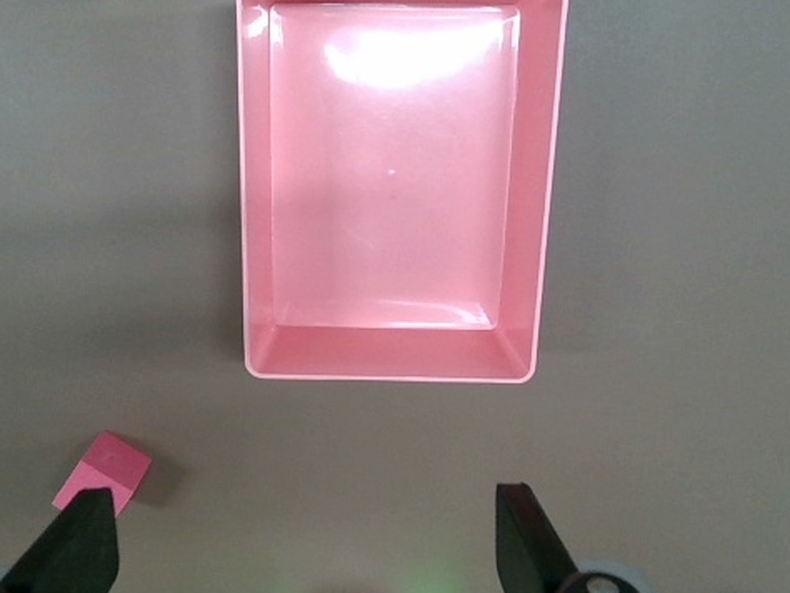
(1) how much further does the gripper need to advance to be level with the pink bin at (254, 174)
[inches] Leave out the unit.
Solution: 14.9
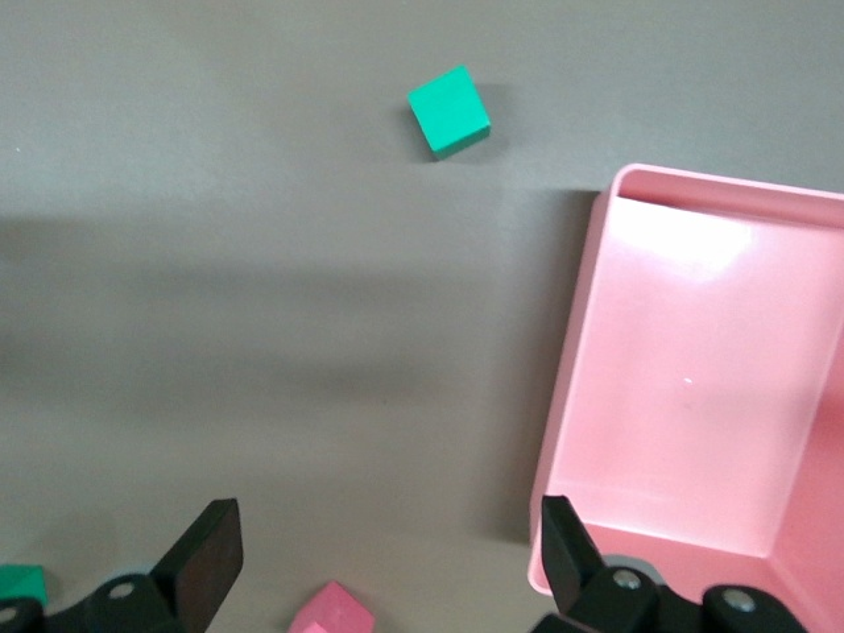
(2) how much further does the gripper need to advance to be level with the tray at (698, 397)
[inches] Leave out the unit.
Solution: 10.8
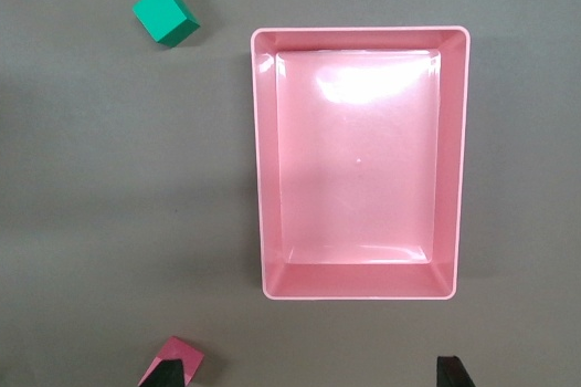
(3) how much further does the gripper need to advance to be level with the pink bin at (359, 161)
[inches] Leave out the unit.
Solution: 17.2
